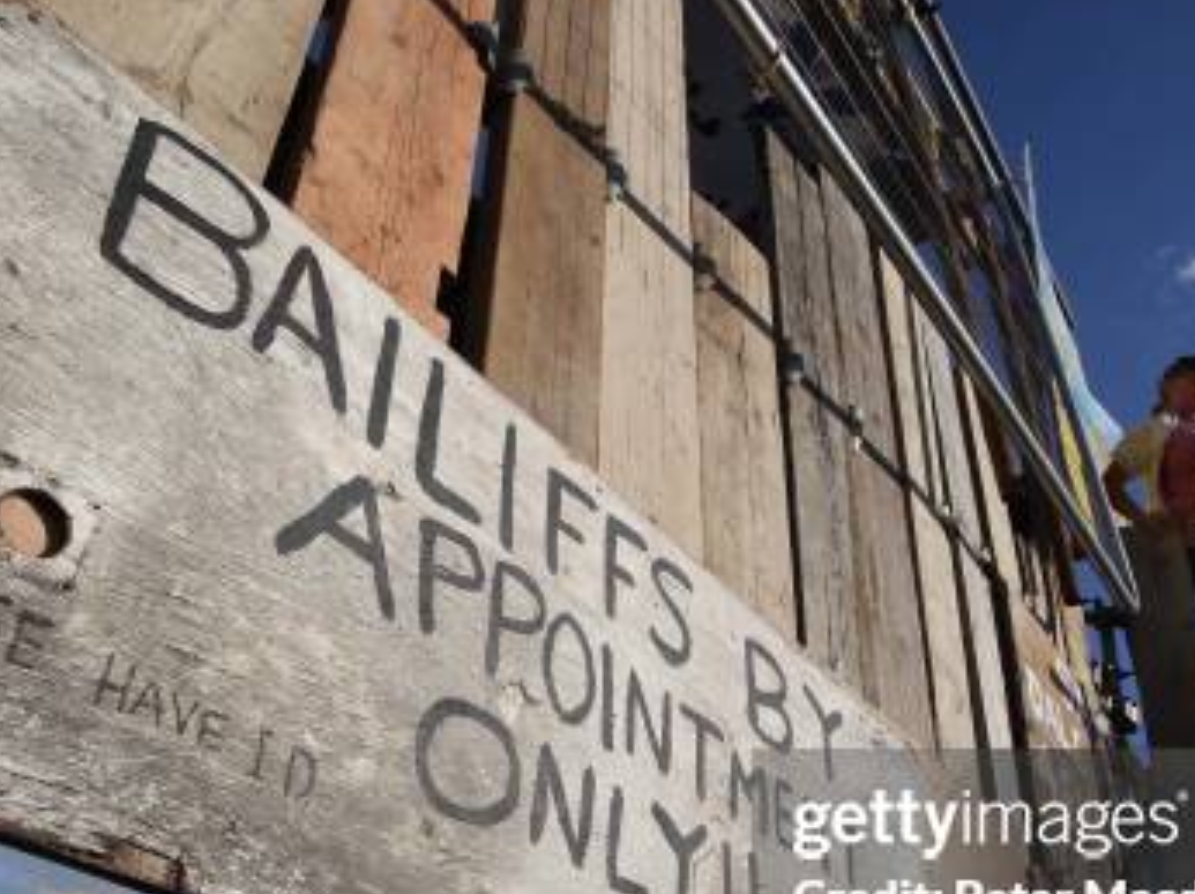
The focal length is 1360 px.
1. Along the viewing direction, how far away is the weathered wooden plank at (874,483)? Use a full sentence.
Seen from the camera, the weathered wooden plank at (874,483) lies at a depth of 2.62 m.
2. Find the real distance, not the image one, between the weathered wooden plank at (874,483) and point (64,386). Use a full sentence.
The actual distance between the weathered wooden plank at (874,483) and point (64,386) is close to 1.76 m.
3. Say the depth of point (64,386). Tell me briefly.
Point (64,386) is at a depth of 1.21 m.
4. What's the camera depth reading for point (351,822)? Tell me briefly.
The depth of point (351,822) is 1.30 m.
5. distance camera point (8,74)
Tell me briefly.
The depth at point (8,74) is 1.26 m.
